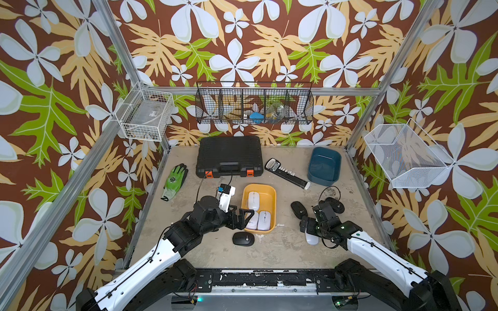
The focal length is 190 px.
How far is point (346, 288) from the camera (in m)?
0.690
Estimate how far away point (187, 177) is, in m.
1.075
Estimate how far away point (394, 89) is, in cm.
88.8
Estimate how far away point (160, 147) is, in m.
1.212
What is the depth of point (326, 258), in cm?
81.4
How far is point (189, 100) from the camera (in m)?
1.002
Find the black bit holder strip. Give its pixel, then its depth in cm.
(272, 164), 112.0 cm
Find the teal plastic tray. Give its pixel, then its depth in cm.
(325, 163), 116.7 cm
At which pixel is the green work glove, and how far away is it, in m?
(175, 178), 1.049 m
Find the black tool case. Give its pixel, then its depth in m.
(220, 156), 1.102 m
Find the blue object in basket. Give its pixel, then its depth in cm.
(256, 117), 95.0 cm
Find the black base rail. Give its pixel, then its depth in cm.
(232, 280), 76.6 cm
